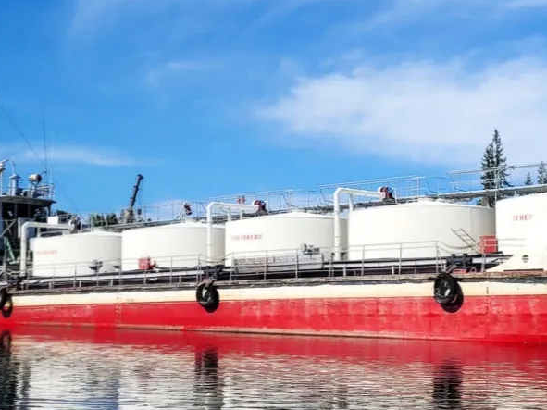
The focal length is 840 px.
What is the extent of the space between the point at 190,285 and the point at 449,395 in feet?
84.6

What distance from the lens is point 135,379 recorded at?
23687mm

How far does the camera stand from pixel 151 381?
23206mm

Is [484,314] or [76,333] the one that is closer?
[484,314]

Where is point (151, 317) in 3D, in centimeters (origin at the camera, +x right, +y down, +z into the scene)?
(-625, 590, 4501)

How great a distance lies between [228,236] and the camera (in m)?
44.5

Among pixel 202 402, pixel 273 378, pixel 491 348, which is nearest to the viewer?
pixel 202 402

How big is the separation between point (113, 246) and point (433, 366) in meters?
32.0

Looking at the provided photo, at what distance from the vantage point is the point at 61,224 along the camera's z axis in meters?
59.4

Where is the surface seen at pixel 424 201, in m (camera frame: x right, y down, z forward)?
(6.72, -0.17, 37.14)

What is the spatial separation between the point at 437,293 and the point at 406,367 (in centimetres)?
797

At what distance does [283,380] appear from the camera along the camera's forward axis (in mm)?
22172

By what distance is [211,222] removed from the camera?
1916 inches

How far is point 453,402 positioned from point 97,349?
21.1 meters

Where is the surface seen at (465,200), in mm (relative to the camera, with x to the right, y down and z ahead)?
(10004, -258, 43267)

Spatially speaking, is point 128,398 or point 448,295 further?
point 448,295

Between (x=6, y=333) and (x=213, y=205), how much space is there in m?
13.0

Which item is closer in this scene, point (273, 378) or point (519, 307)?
point (273, 378)

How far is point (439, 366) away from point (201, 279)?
20814mm

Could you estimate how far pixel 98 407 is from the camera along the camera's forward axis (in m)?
18.6

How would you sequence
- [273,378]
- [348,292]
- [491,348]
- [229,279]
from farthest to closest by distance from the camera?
[229,279] → [348,292] → [491,348] → [273,378]

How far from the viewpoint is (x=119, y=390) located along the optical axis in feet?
70.1

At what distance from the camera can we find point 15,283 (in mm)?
53507
